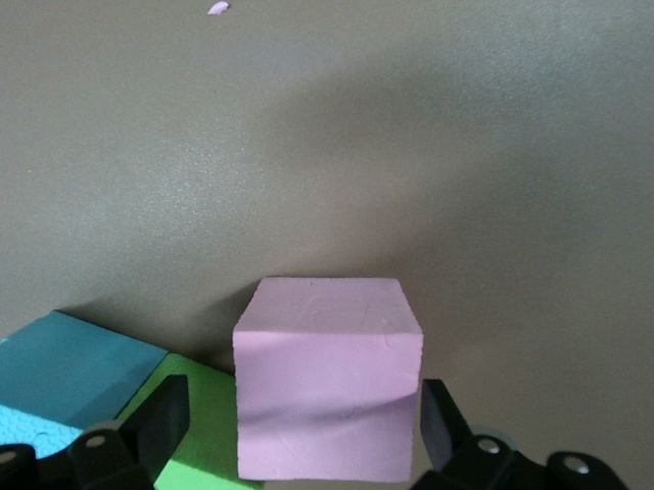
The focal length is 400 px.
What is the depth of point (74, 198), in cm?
17.8
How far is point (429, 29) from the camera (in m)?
0.163
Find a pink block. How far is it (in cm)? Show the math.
Location: (327, 392)
Edge pixels: (236, 377), (418, 380)
Apparent span = √((418 − 236)² + (380 − 377)²) = 182 px
Actual span ≈ 6.2 cm
Distance from the camera = focal length × actual span ÷ apparent span = 400 × 6.2 ÷ 182 = 13.6 cm
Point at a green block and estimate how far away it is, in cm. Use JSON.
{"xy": [204, 438], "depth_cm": 15.6}
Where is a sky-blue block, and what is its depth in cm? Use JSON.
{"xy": [62, 373], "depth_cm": 15.7}
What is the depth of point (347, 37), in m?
0.164
